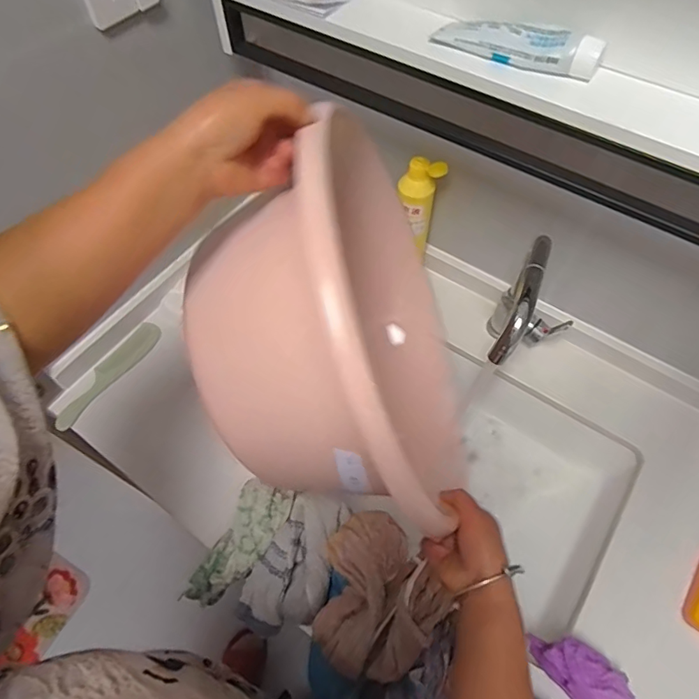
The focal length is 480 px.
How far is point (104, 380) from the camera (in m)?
0.749
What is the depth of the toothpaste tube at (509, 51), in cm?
47.1
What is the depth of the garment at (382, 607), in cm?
53.1
